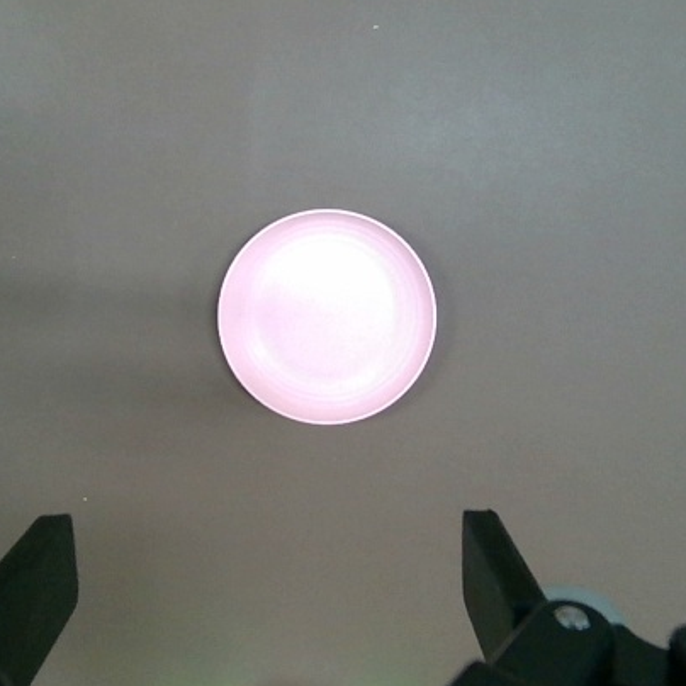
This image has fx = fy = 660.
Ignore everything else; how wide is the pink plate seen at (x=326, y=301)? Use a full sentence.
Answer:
The width across the pink plate seen at (x=326, y=301) works out to 19.6cm.
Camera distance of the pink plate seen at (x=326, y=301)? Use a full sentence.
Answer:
In camera coordinates, the pink plate seen at (x=326, y=301) has a depth of 60.6cm.
